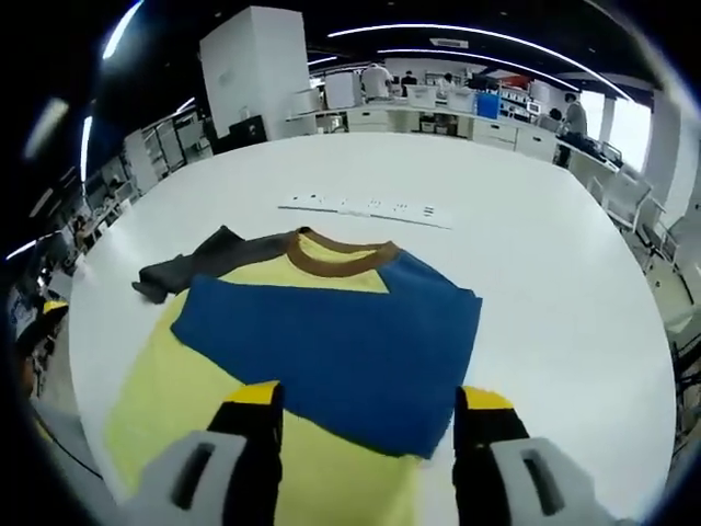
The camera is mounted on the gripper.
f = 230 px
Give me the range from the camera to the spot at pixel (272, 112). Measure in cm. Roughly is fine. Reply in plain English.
193 centimetres, roughly.
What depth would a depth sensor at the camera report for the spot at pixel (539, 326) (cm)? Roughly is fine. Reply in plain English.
It's about 18 centimetres away.
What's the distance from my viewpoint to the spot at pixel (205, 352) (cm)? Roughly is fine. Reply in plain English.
Its depth is about 18 centimetres.
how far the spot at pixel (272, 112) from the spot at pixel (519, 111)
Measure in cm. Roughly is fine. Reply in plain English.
475 centimetres
